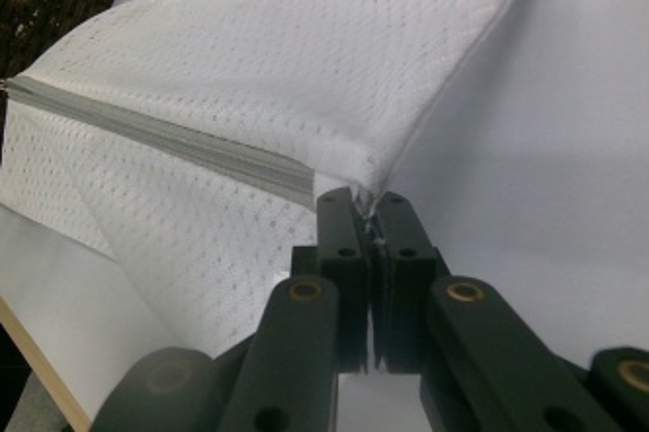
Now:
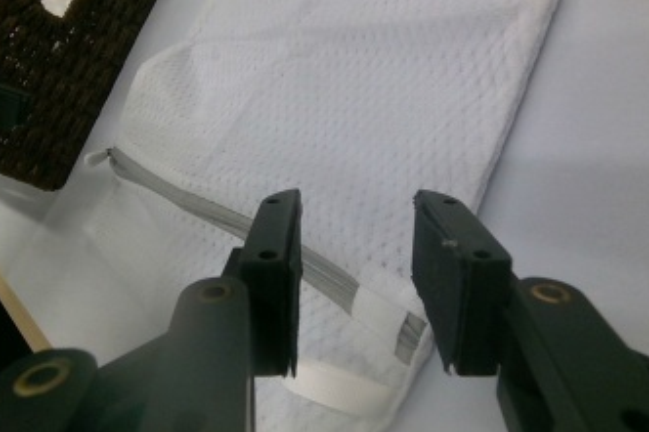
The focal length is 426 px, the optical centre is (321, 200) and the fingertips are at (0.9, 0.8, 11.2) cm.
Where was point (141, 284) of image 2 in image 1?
[116, 253]
